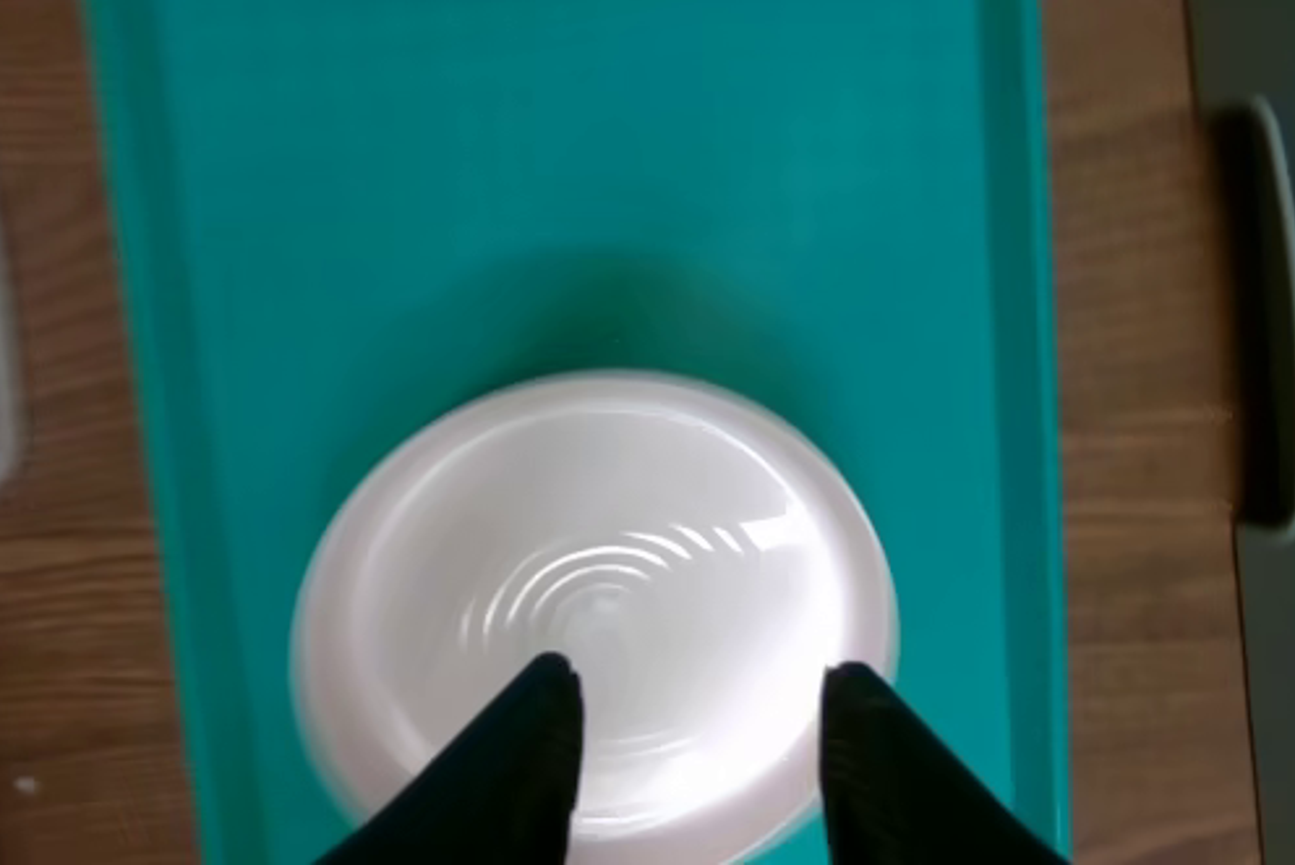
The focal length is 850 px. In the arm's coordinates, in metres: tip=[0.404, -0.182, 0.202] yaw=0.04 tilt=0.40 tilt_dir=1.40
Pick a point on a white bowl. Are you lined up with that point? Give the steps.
White bowl: at (612, 523)
Spot straight below the gripper: (650, 458)
Offset right in the picture: about -0.013 m
Offset up in the picture: about -0.023 m
Picture right, in the arm's axes = (cos(yaw), sin(yaw)) = (cos(0.04), sin(0.04)) = (0.999, 0.040)
Picture up, in the arm's axes = (-sin(yaw), cos(yaw)) = (-0.040, 0.999)
Move = offset right * picture right + offset up * picture up = -0.013 * (0.999, 0.040) + (-0.023) * (-0.040, 0.999) = (-0.012, -0.023) m
Target = tip + move = (0.404, -0.182) + (-0.012, -0.023) = (0.392, -0.205) m
Length of the move = sqrt((-0.012)^2 + (-0.023)^2) = 0.026 m
Lined up (within 0.02 m)? 0.026 >= 0.02, so no
